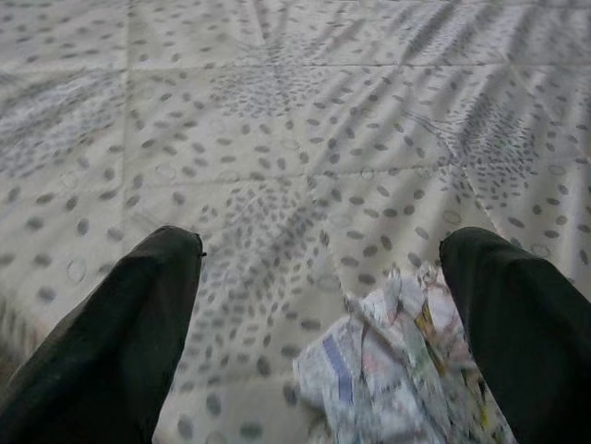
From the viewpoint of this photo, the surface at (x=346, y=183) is 21.7 cm away.
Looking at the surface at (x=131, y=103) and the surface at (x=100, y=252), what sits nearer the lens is the surface at (x=100, y=252).
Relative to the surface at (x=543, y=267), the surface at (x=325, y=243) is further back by 12.1 cm.
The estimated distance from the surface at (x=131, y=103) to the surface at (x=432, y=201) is 19.2 cm.
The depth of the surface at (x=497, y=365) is 7.9 cm.
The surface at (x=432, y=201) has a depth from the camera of 21.8 cm.
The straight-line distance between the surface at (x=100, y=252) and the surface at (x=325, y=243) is 10.8 cm.
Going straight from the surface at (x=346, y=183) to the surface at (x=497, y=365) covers 14.8 cm.
